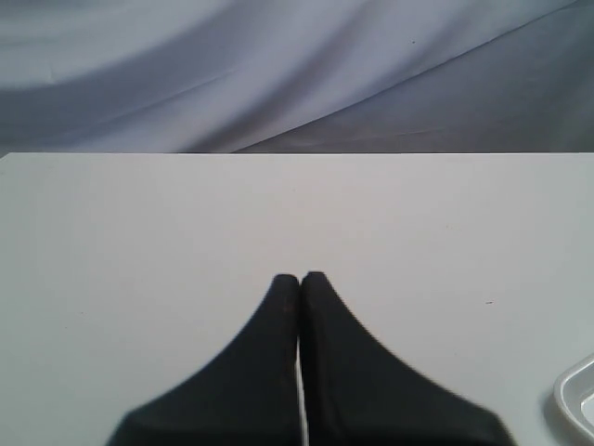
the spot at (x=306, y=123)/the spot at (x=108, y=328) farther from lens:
the spot at (x=306, y=123)
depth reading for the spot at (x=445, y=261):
45.4 cm
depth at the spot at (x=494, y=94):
115.4 cm
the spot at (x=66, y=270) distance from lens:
46.9 cm
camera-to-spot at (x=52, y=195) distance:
62.1 cm
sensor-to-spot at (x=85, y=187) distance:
63.9 cm
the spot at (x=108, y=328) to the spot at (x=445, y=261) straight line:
31.8 cm
